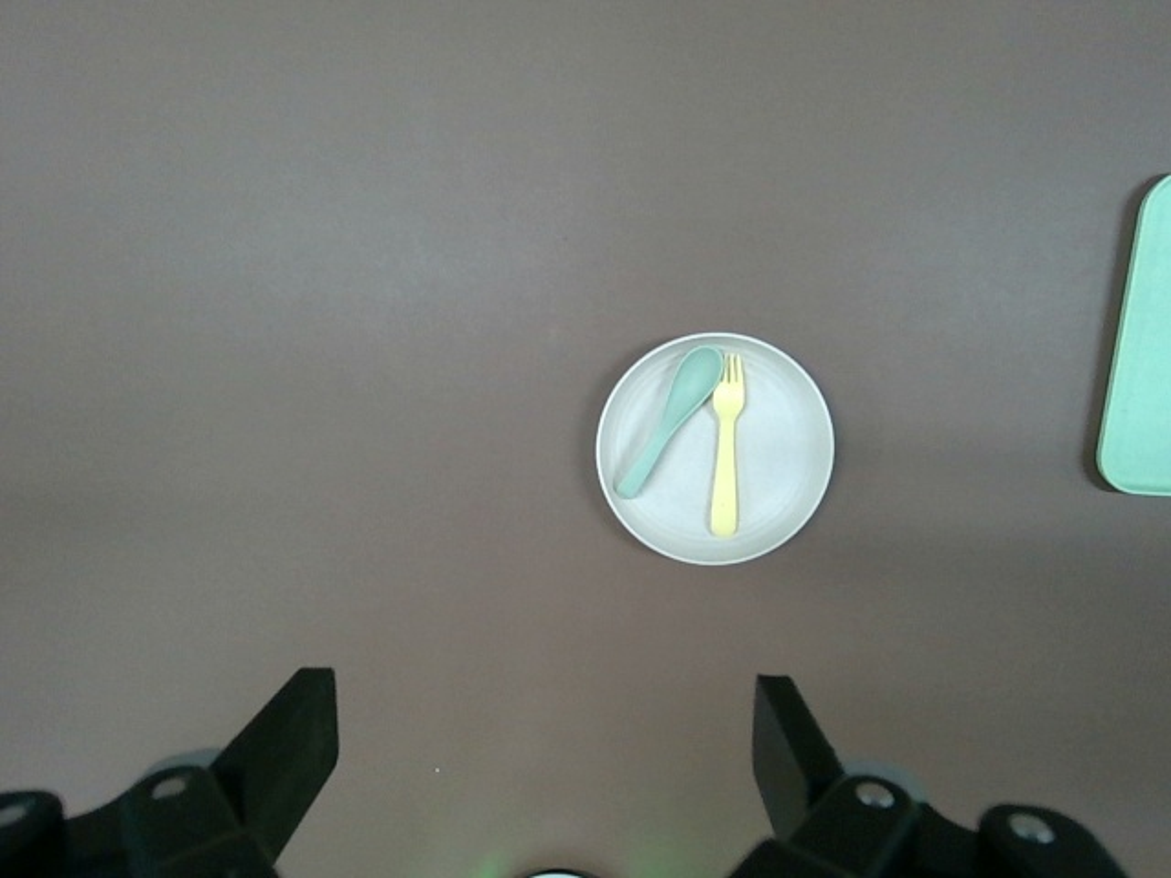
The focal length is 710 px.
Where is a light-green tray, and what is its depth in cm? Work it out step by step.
Pixel: (1137, 419)
Endpoints: (1134, 233), (1134, 492)
Size in the image = 492 - 233 = 259 px
Actual size ~ 21.8 cm
Distance from the camera = focal length * actual size / size in the image = 710 * 21.8 / 259 = 59.8 cm
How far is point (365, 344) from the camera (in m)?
0.62
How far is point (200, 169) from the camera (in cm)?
60.3
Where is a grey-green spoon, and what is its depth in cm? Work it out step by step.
Pixel: (698, 375)
Endpoints: (637, 492), (712, 348)
Size in the image = sqrt((712 - 637)**2 + (492 - 348)**2) = 162 px
Actual size ~ 14.1 cm
Distance from the camera = focal length * actual size / size in the image = 710 * 14.1 / 162 = 61.8 cm
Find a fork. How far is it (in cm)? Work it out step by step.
Pixel: (729, 392)
Endpoints: (726, 536), (728, 355)
Size in the image = sqrt((728 - 726)**2 + (536 - 355)**2) = 181 px
Actual size ~ 15.8 cm
Distance from the camera = focal length * actual size / size in the image = 710 * 15.8 / 181 = 62.0 cm
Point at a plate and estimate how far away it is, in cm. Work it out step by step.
Pixel: (782, 428)
Endpoints: (595, 449), (833, 449)
Size in the image = 833 - 595 = 238 px
Actual size ~ 20.4 cm
Distance from the camera = focal length * actual size / size in the image = 710 * 20.4 / 238 = 60.9 cm
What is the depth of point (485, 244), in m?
0.60
